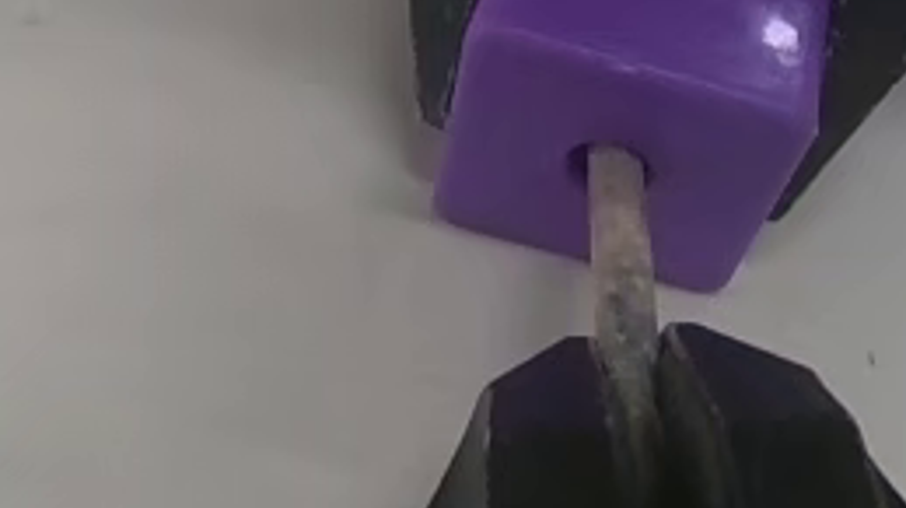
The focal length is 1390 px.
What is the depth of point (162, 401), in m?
0.122
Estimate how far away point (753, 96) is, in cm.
11.5
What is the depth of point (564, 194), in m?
0.129
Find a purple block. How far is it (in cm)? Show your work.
Position in the image: (655, 5)
Endpoints: (477, 5), (818, 100)
Apparent span = sqrt((818 - 477)**2 + (100 - 5)**2) = 354 px
Physical span ~ 3.0 cm
Depth = focal length * physical span / apparent span = 1390 * 3.0 / 354 = 11.8 cm
